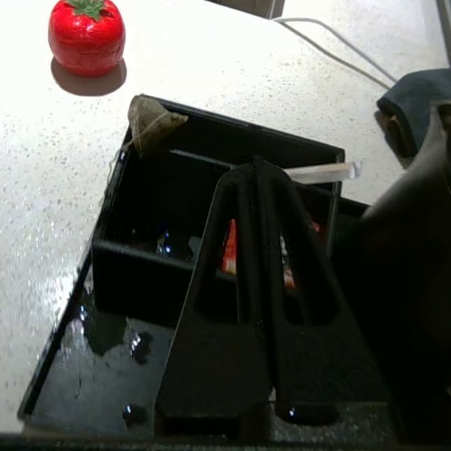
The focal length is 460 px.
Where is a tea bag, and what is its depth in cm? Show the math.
Position in the image: (155, 121)
Edge pixels: (132, 99), (164, 137)
Size in the image = √((164 - 132)² + (137 - 99)²) = 50 px
Real size ≈ 3.4 cm
Distance from the camera = focal length × real size / size in the image = 460 × 3.4 / 50 = 31.3 cm
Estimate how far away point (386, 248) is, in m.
0.295
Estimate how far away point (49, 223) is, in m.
0.373
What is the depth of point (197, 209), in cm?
35.5
